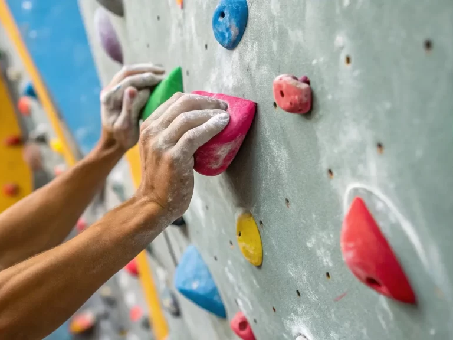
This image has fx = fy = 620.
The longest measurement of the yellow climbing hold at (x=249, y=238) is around 9.7 centimetres.
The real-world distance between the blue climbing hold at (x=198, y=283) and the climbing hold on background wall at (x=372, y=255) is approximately 59.6 centimetres.
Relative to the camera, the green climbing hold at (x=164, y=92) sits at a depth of 114.1 centimetres.
